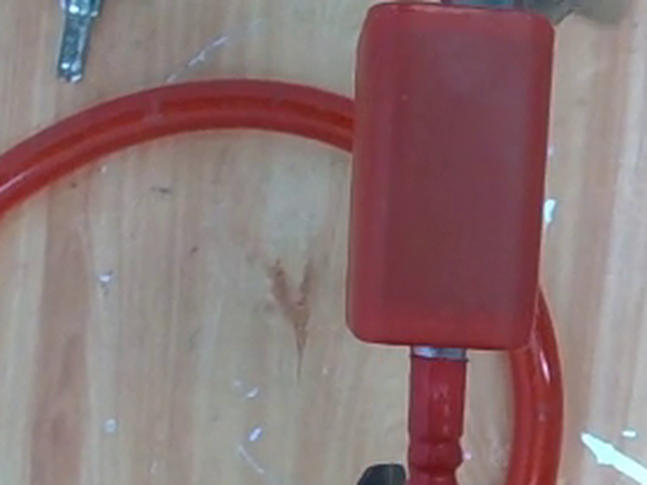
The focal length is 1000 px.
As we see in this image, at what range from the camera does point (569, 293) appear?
0.830 feet

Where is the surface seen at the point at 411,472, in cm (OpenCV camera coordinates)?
(0.9, 2.3, 9.7)

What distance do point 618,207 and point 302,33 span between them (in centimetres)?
9.5

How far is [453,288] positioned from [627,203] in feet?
0.583

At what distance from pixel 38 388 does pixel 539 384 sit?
136 millimetres

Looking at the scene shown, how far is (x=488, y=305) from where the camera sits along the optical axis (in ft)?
0.291

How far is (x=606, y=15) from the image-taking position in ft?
0.856

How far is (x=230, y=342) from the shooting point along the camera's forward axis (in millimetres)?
270

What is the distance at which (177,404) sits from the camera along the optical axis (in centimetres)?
27.1

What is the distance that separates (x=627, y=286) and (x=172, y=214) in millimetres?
122

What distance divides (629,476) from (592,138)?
8.7 cm

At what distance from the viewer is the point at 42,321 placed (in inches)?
11.12

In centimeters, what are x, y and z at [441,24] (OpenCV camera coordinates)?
(1.0, -1.9, 8.9)

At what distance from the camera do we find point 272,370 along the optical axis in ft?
0.876

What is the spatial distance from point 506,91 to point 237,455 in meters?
0.194

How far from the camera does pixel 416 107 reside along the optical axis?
0.089 m

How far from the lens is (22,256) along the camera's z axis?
28.6 centimetres

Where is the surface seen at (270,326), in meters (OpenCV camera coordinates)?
(-0.014, 0.023, 0.269)
